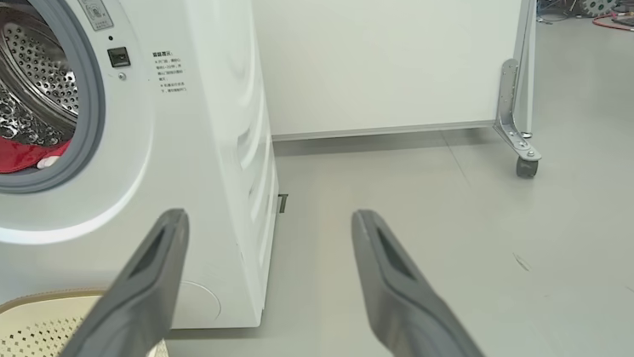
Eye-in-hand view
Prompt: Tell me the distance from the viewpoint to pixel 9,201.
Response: It's roughly 54.6 centimeters from the lens.

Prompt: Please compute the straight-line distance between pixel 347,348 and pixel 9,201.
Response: roughly 55.4 centimeters

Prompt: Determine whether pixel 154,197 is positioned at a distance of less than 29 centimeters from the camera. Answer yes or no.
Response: No

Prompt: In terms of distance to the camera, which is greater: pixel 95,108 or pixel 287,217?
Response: Pixel 287,217 is the more distant one.

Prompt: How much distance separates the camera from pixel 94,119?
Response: Looks like 48.8 centimeters.

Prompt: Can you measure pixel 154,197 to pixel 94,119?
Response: Straight line: 11.8 centimeters.

